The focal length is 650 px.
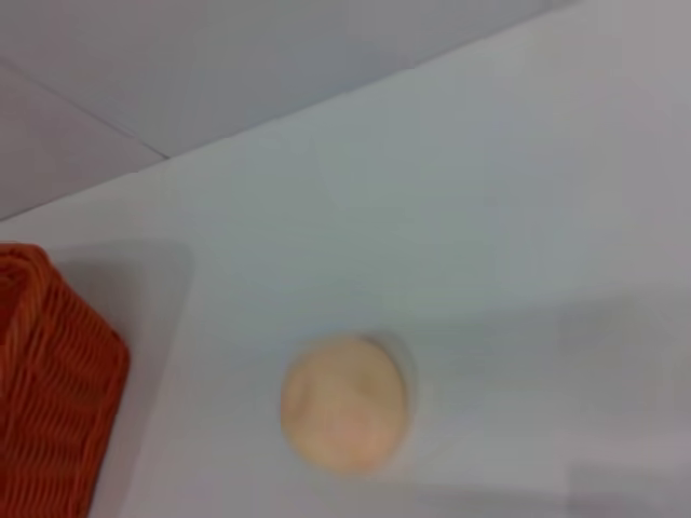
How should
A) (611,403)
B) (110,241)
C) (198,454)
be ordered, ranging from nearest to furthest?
1. (611,403)
2. (198,454)
3. (110,241)

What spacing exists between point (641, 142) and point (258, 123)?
265mm

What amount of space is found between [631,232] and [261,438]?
21.2 centimetres

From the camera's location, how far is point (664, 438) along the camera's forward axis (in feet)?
0.790

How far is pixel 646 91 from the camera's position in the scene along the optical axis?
0.298m

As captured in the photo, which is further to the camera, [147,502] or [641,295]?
[147,502]

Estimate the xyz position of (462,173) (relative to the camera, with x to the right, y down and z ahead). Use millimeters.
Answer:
(57, -46, 342)

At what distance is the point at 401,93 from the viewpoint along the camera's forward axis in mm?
393

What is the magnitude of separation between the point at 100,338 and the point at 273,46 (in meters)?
0.211

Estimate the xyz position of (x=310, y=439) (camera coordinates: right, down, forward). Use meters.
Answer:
(-0.019, 0.080, 0.291)

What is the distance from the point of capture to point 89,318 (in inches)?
16.01

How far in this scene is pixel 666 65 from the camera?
11.70 inches

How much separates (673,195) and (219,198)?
29.4 cm

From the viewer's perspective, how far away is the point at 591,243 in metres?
0.286

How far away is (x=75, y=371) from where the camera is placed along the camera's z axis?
1.289ft

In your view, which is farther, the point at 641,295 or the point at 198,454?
the point at 198,454

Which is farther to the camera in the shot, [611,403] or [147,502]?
[147,502]

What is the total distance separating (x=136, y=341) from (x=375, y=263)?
197mm

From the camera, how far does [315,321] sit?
0.363 m

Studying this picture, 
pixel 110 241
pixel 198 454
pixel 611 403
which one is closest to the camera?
pixel 611 403

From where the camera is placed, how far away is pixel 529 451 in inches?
10.52

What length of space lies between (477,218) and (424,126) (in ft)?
0.244

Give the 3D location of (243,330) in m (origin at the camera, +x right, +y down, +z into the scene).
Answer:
(-0.066, 0.042, 0.394)
